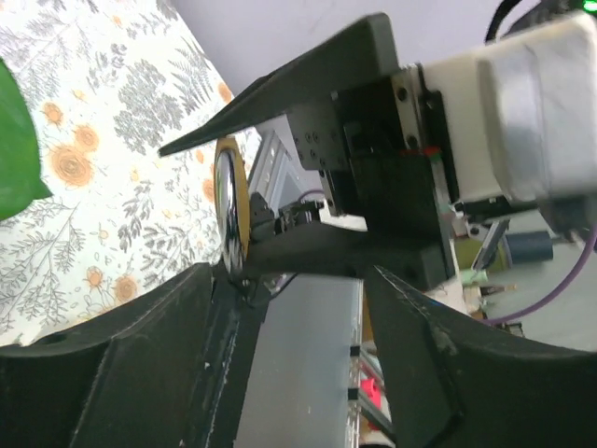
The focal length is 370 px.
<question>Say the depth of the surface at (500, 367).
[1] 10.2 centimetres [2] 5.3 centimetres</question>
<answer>[2] 5.3 centimetres</answer>
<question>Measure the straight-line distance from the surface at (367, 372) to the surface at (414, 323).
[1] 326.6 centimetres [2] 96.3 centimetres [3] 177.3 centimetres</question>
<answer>[2] 96.3 centimetres</answer>
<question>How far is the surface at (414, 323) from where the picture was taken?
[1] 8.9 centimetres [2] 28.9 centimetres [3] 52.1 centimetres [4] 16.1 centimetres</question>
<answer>[1] 8.9 centimetres</answer>
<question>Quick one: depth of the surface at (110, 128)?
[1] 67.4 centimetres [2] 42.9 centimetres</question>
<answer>[2] 42.9 centimetres</answer>
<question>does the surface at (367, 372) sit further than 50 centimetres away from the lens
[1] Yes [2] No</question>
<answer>[1] Yes</answer>
